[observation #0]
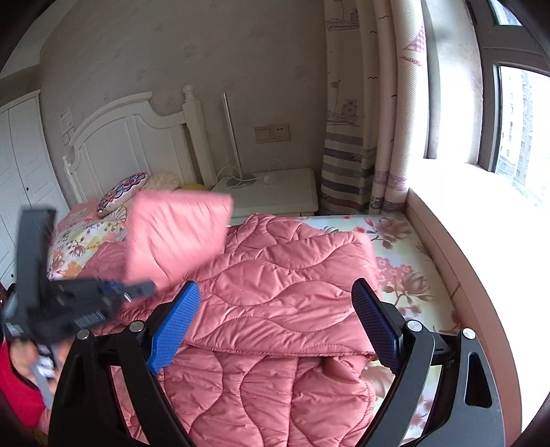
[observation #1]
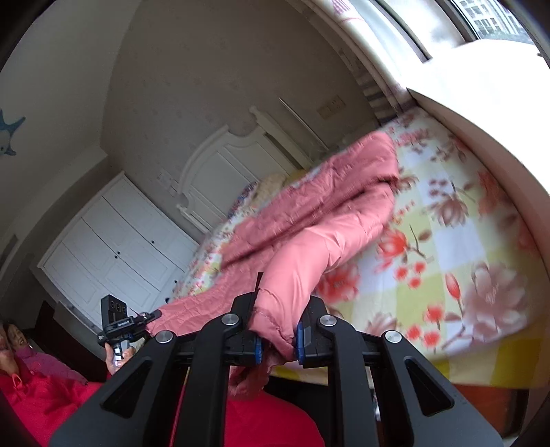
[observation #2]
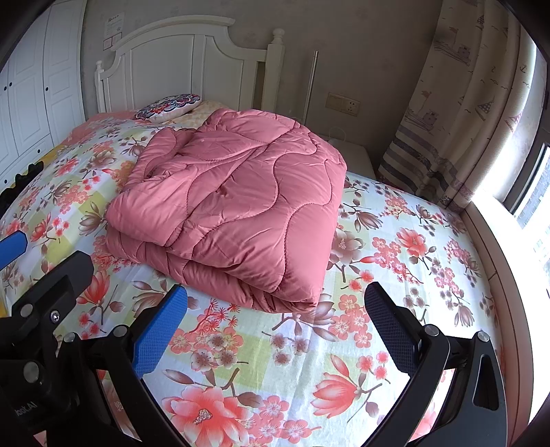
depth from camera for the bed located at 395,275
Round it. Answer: 30 centimeters
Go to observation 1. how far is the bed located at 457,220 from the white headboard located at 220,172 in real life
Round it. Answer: 180 centimeters
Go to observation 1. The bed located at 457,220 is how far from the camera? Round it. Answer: 18 centimeters
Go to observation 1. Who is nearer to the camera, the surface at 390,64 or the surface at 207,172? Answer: The surface at 390,64
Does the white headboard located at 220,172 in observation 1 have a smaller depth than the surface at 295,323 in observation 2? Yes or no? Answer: No
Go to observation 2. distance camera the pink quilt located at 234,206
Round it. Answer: 18 centimeters
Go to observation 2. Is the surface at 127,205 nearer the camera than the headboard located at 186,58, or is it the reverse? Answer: The surface at 127,205
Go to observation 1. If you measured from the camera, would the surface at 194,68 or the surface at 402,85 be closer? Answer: The surface at 402,85
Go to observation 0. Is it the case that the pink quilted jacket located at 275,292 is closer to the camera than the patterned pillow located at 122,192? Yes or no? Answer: Yes
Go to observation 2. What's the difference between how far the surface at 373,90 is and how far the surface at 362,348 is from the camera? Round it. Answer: 65 centimeters
